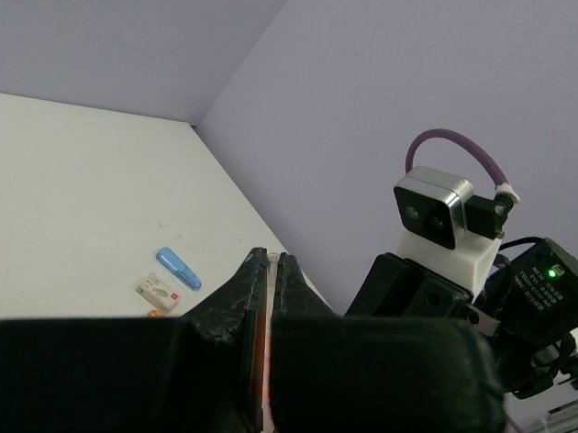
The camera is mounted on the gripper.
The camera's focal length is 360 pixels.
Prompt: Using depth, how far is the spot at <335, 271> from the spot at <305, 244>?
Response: 9.4 cm

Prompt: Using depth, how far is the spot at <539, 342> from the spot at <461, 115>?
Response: 53.7 cm

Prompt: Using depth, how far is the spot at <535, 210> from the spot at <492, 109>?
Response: 19.5 cm

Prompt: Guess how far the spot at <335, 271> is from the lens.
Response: 82.4 cm

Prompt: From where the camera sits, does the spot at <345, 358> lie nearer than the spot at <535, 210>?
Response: yes

